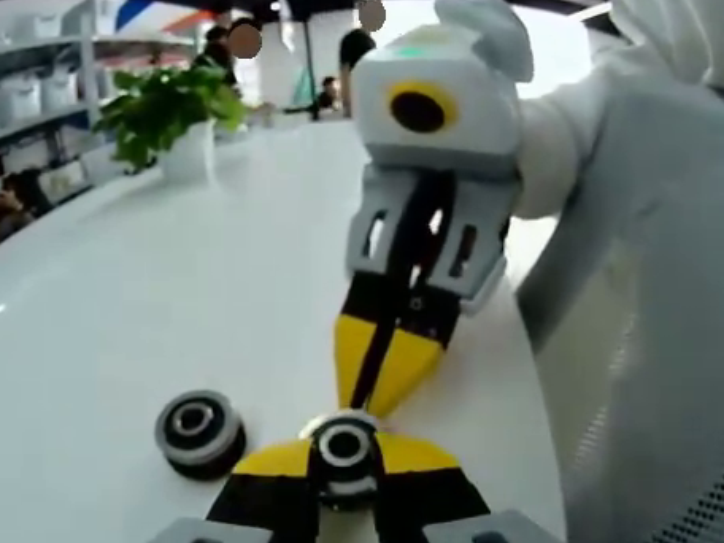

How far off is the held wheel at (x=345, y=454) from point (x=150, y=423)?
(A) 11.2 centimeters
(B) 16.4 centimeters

(A) 11.2 centimeters

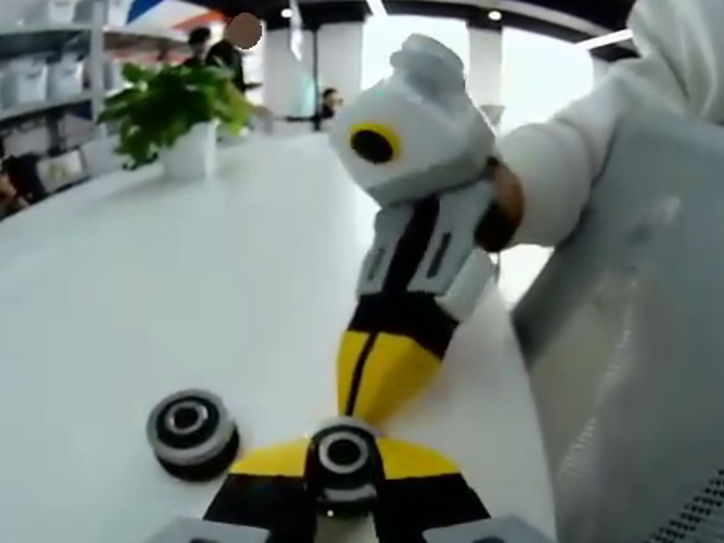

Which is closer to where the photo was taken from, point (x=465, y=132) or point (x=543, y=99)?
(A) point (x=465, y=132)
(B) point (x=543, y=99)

(A) point (x=465, y=132)

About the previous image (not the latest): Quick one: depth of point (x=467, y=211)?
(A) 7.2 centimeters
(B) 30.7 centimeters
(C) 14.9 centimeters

(C) 14.9 centimeters

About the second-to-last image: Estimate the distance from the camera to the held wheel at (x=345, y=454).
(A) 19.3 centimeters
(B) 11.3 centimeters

(B) 11.3 centimeters

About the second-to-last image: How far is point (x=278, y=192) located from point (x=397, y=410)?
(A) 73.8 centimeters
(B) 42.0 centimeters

(B) 42.0 centimeters

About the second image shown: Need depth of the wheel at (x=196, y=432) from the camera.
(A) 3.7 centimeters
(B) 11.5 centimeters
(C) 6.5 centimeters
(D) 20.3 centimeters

(B) 11.5 centimeters

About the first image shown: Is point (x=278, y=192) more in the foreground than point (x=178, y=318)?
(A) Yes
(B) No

(B) No

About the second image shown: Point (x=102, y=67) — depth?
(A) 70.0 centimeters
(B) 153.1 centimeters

(B) 153.1 centimeters

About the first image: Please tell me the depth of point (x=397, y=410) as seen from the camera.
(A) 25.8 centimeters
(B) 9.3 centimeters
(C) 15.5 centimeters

(C) 15.5 centimeters

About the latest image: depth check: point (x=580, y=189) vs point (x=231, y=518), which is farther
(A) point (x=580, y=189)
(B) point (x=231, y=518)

(A) point (x=580, y=189)

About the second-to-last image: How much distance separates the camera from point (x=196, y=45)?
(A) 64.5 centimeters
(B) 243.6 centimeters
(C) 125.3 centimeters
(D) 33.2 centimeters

(B) 243.6 centimeters

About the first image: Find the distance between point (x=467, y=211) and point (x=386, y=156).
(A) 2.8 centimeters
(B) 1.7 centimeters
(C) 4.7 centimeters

(C) 4.7 centimeters

